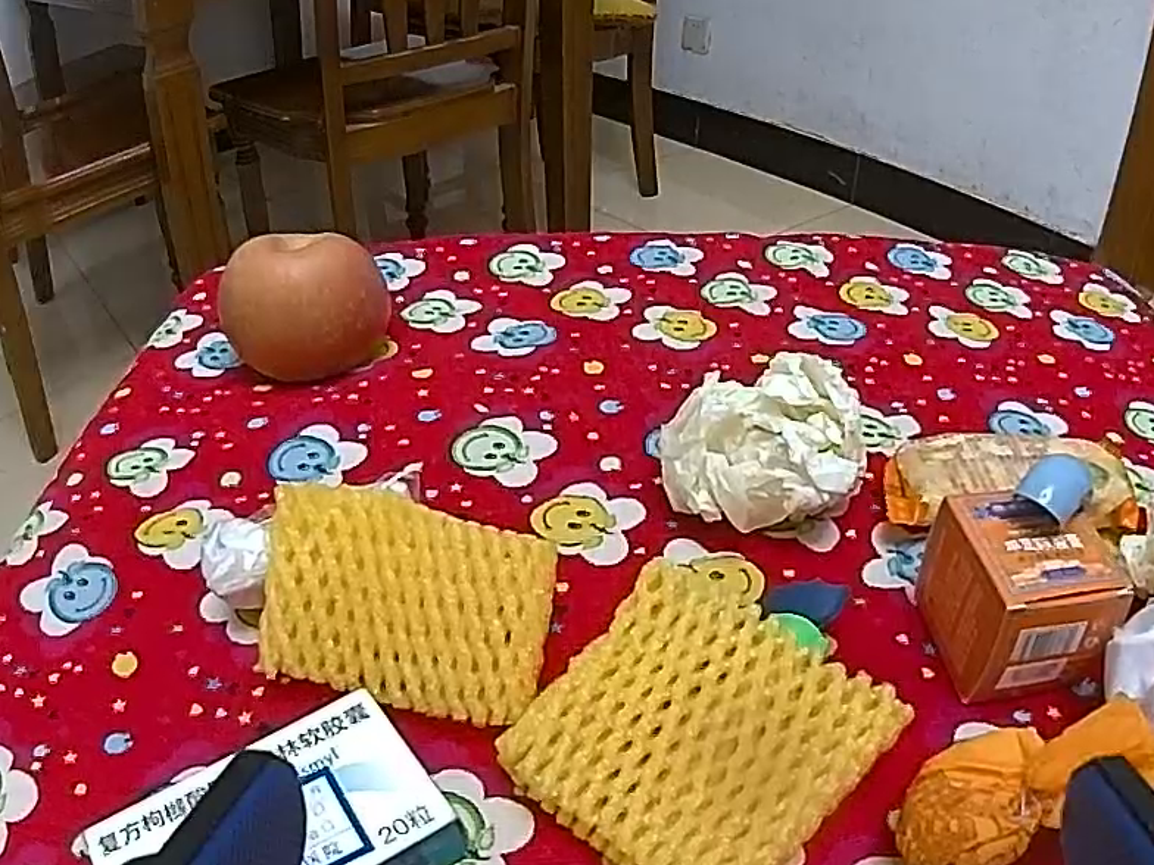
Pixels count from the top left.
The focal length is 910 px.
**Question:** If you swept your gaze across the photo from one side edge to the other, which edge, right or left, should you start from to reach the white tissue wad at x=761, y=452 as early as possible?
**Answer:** right

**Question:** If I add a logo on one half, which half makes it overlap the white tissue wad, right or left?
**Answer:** right

